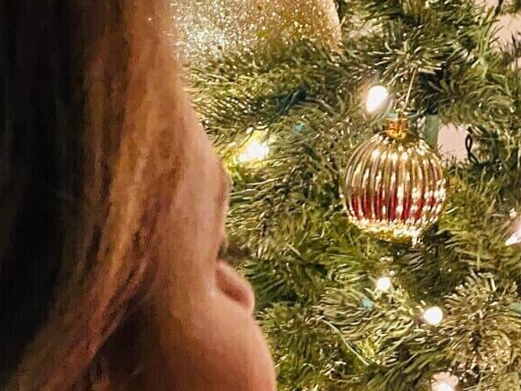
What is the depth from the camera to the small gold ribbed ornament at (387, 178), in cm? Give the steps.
Edges: (394, 116), (394, 239)
True span across the view ≈ 7.4 cm
Span in pixels = 239 − 116 = 123 px
Focal length ≈ 1290 px
Depth = focal length × true span / span in pixels = 1290 × 7.4 / 123 = 77.6 cm
